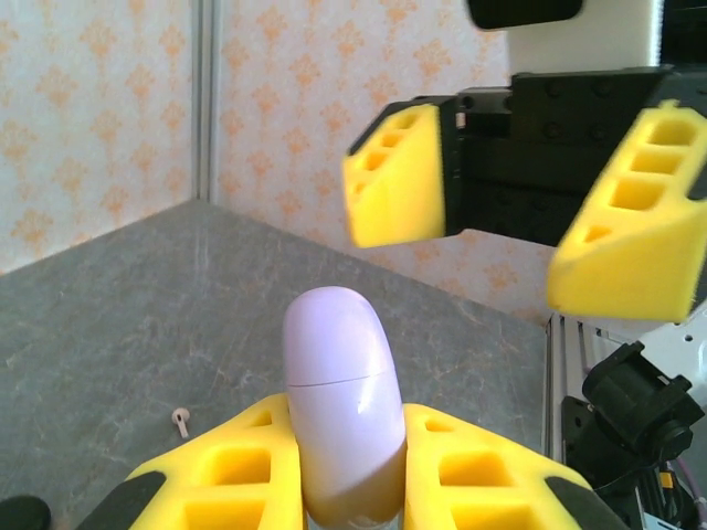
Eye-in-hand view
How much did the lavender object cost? The photo gives no way to tell what it cost.
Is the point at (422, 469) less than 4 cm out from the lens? no
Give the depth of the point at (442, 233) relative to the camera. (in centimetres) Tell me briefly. Looks like 19.4 cm.
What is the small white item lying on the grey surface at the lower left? It looks like a wireless earbud.
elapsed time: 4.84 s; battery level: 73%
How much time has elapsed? 4.84 s
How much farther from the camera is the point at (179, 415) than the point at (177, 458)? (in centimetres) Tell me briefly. That's about 36.0 cm.
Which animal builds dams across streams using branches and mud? The beaver builds dams out of branches and mud.
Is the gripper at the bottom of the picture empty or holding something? Holding something
